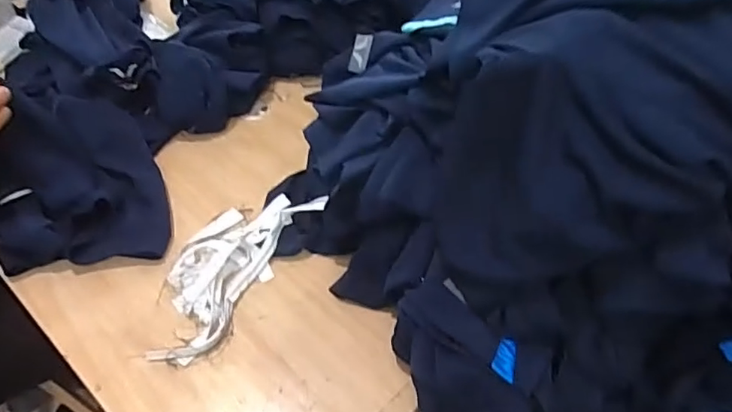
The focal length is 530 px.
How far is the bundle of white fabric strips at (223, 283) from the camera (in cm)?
75.9
